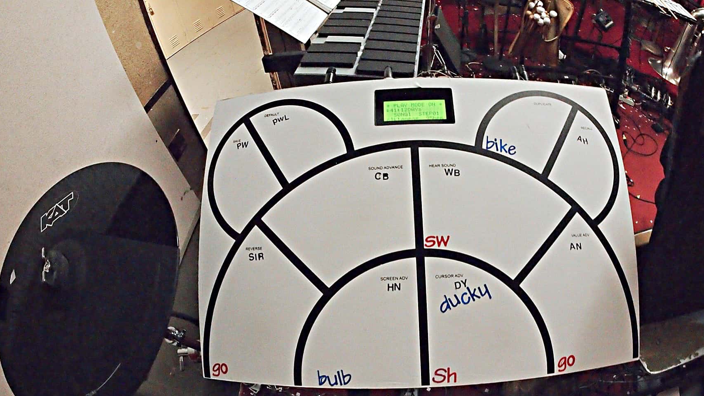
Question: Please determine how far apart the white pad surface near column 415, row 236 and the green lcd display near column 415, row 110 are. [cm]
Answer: 15.5

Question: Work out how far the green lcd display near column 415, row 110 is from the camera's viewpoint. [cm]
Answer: 70.7

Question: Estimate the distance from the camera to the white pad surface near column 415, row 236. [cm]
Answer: 66.1

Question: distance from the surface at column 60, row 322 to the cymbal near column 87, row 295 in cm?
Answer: 3.7

